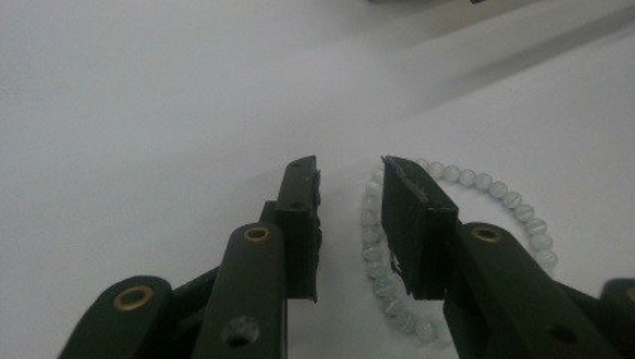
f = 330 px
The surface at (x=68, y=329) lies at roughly 9.6 cm from the camera.
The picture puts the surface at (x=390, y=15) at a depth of 17.4 cm.
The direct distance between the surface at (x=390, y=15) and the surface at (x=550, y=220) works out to 12.6 cm.
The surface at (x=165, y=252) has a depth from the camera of 10.8 cm.
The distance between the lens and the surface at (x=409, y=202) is 8.0 cm.
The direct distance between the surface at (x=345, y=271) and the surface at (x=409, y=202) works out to 3.8 cm.
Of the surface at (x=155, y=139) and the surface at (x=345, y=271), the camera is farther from the surface at (x=155, y=139).
